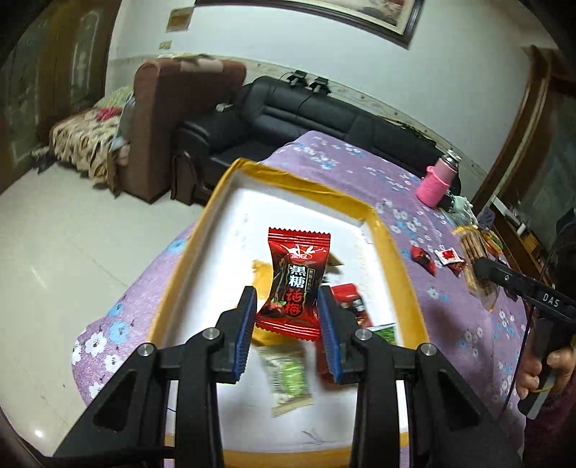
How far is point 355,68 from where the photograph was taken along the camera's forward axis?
4.088 ft

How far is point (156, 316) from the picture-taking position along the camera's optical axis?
0.105 metres

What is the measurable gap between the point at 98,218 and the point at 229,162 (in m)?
0.915

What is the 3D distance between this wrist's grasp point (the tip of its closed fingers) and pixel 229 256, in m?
0.100

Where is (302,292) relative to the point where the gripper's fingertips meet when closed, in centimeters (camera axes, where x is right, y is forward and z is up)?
(1.0, -1.1, 0.4)

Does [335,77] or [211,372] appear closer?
[211,372]

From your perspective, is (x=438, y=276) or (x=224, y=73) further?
(x=224, y=73)

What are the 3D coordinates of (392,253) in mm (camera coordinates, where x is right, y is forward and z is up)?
(138, 264, -20)

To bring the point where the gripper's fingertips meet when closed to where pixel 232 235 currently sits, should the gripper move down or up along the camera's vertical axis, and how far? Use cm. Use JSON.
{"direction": "up", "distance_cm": 3.6}

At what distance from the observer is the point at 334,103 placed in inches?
51.87

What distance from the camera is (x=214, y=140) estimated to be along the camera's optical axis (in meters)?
1.097

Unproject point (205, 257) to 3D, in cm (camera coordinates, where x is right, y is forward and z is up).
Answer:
(-7.5, 19.9, -1.9)

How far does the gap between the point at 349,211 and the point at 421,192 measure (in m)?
0.390

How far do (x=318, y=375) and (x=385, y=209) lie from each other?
1.136 ft

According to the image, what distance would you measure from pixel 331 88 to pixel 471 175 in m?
1.415

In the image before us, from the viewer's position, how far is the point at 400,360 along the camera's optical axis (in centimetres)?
6.4

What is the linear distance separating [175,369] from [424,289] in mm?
341

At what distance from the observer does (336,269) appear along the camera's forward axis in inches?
9.95

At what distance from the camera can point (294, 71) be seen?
1.359 m

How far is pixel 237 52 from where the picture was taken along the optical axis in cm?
133.0

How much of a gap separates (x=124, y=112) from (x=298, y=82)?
118.6cm

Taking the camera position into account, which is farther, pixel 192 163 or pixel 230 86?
pixel 230 86

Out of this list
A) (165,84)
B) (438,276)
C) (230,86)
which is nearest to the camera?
(438,276)

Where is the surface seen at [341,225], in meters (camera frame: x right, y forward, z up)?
(0.083, 0.325, 0.018)

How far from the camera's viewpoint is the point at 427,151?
1.317 metres

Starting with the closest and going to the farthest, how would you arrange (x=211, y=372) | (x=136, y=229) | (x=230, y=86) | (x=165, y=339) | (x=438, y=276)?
(x=211, y=372) → (x=165, y=339) → (x=438, y=276) → (x=136, y=229) → (x=230, y=86)

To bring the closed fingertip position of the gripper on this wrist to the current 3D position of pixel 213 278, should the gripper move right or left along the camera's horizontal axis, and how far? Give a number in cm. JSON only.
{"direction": "left", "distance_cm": 6.4}
